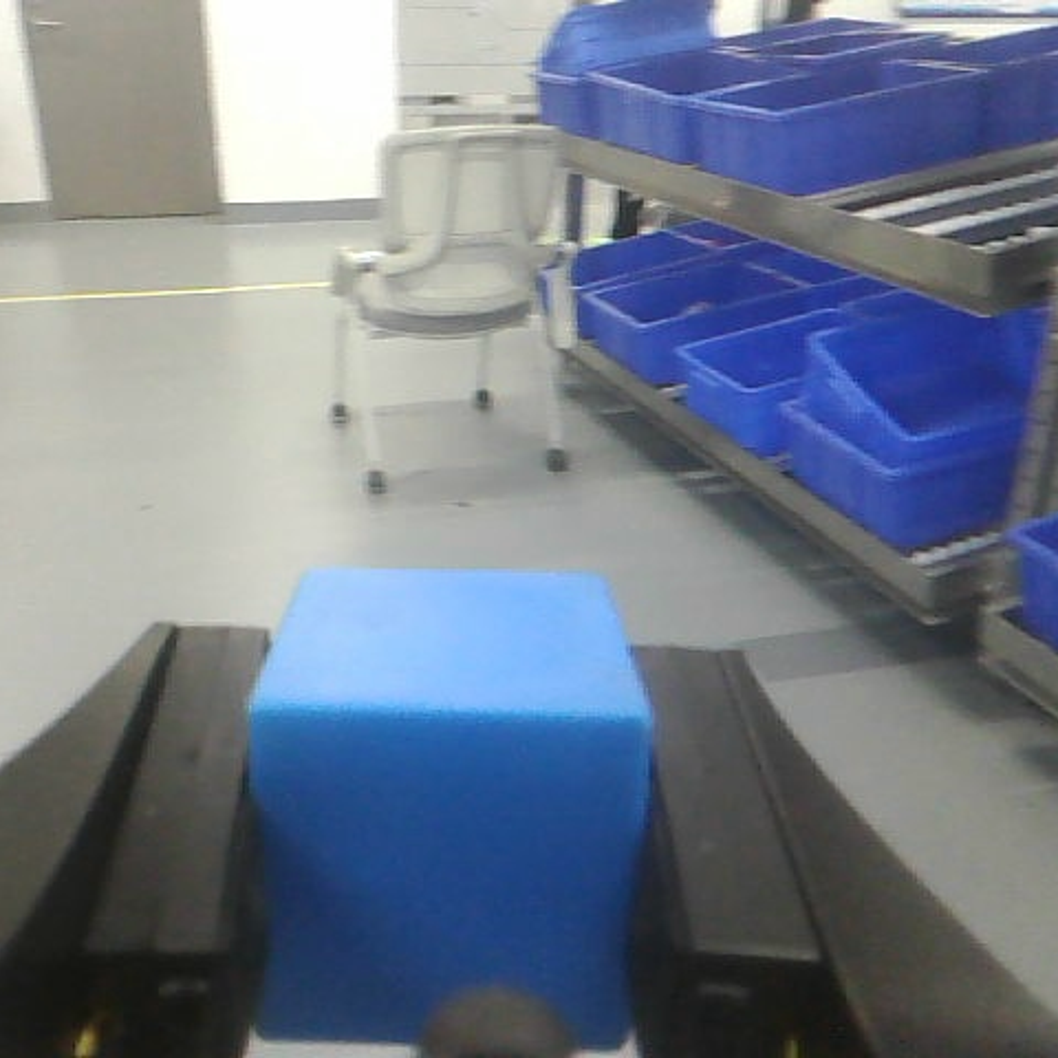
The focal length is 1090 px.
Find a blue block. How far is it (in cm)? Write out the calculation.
Position in the image: (452, 717)
Edges: (255, 801), (643, 812)
Apparent size = sqrt((643 - 255)**2 + (812 - 801)**2) = 388 px
Physical size ~ 3.2 cm
Distance = focal length * physical size / apparent size = 1090 * 3.2 / 388 = 9.0 cm
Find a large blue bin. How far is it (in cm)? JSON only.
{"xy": [640, 98], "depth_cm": 241.1}
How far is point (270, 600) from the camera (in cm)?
214.0
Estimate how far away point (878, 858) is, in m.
0.085
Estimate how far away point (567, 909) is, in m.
0.094
